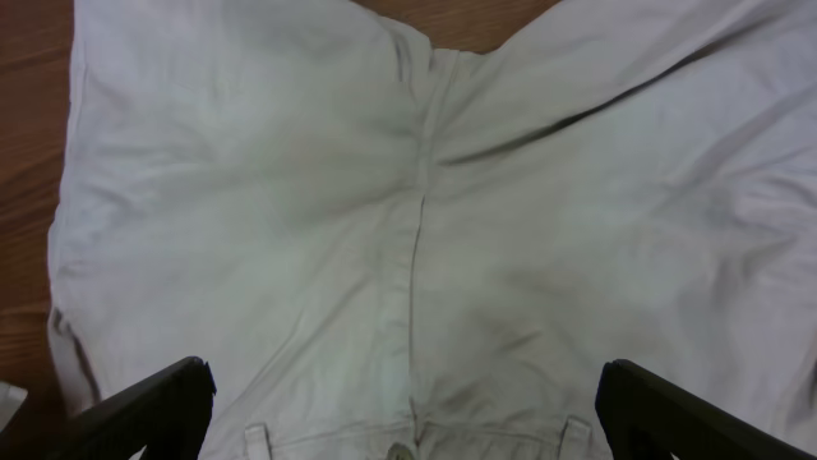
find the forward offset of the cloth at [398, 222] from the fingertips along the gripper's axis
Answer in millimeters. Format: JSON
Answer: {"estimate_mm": 194}
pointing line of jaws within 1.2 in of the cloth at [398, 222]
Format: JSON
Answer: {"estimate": false}
